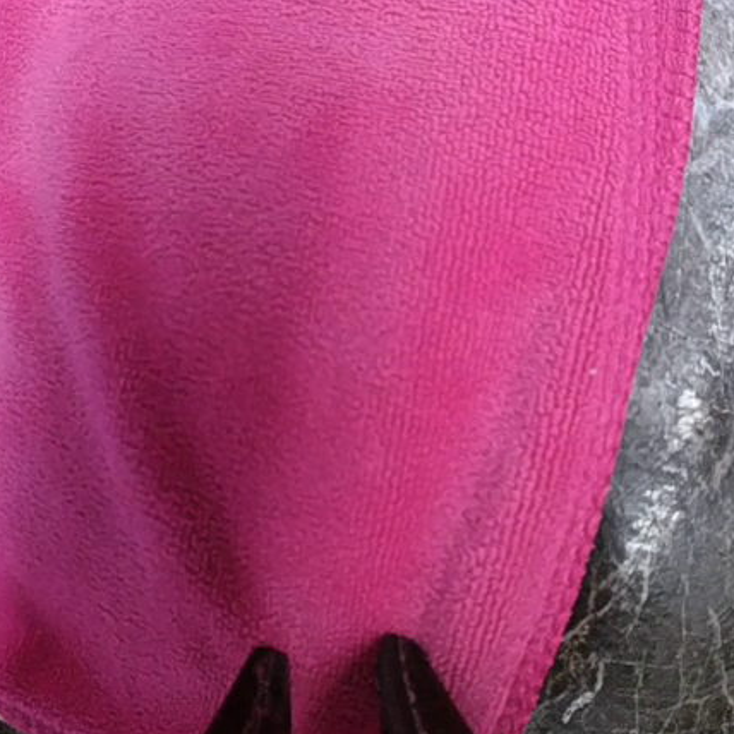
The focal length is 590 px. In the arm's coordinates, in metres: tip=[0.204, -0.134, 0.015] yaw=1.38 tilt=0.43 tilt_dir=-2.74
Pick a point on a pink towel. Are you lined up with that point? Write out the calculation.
Pink towel: at (292, 234)
Where the gripper would land: (335, 667)
Error right in the picture ≈ -0.006 m
Error up in the picture ≈ 0.073 m
Picture right, in the arm's axes = (cos(yaw), sin(yaw)) = (cos(1.38), sin(1.38)) = (0.190, 0.982)
Picture up, in the arm's axes = (-sin(yaw), cos(yaw)) = (-0.982, 0.190)
Move = error right * picture right + error up * picture up = -0.006 * (0.190, 0.982) + 0.073 * (-0.982, 0.190) = (-0.073, 0.008) m
Goal = tip + move = (0.204, -0.134) + (-0.073, 0.008) = (0.131, -0.126) m
Length of the move = sqrt((-0.073)^2 + 0.008^2) = 0.073 m
Lined up (within 0.02 m)? 0.073 >= 0.02, so no
